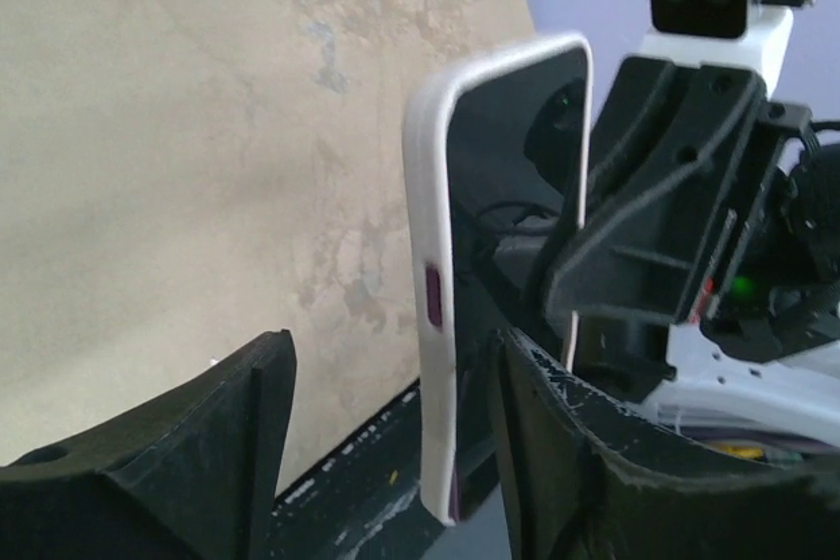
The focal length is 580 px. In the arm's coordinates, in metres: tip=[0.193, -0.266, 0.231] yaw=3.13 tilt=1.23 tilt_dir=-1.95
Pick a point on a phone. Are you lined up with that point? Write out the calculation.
Phone: at (496, 123)
Going straight down, the gripper lands at: (97, 361)
Error right in the image ≈ 0.003 m
Error up in the image ≈ 0.050 m
Image right, in the arm's axes = (cos(yaw), sin(yaw)) = (cos(3.13), sin(3.13)) = (-1.000, 0.012)
Image up, in the arm's axes = (-sin(yaw), cos(yaw)) = (-0.012, -1.000)
Move = error right × image right + error up × image up = 0.003 × (-1.000, 0.012) + 0.050 × (-0.012, -1.000) = (-0.004, -0.050) m
Goal = tip + move = (0.193, -0.266) + (-0.004, -0.050) = (0.189, -0.316) m
Distance to move = √((-0.004)² + (-0.050)²) = 0.050 m
Lined up (within 0.02 m)? 0.050 ≥ 0.02, so no
